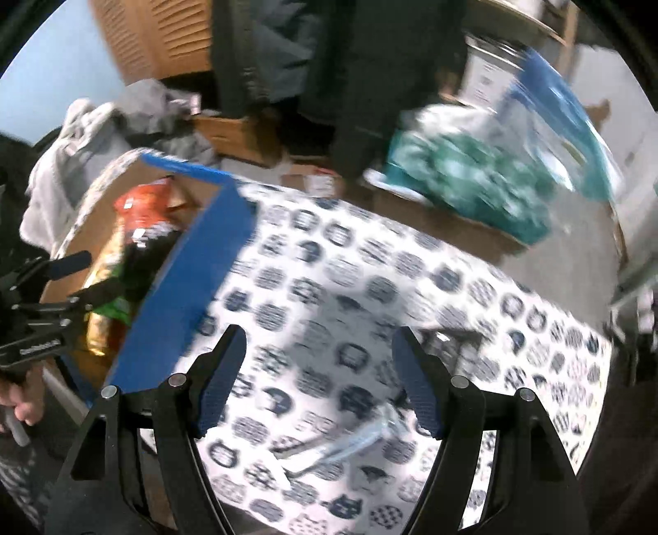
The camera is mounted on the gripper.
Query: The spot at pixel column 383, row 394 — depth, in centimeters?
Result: 25.7 cm
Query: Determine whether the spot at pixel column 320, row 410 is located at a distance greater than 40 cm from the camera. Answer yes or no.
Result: no
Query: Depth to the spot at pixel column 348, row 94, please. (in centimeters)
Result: 32.7 cm
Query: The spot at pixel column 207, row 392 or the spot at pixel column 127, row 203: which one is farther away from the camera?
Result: the spot at pixel column 127, row 203
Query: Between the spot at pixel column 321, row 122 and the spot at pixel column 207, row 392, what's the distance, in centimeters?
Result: 58.2 cm
